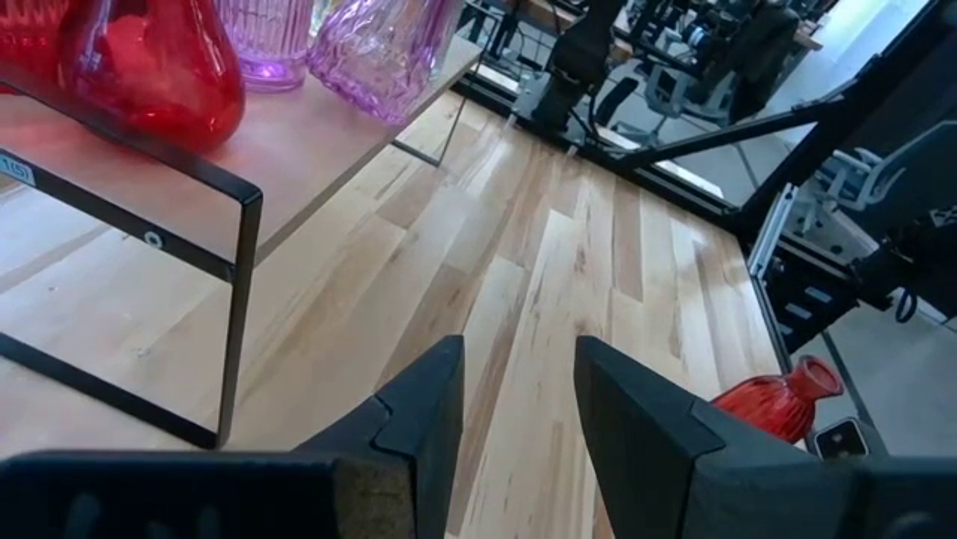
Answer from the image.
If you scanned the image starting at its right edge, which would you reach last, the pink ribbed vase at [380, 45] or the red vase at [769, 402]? The pink ribbed vase
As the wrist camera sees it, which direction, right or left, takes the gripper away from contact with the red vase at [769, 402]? Left
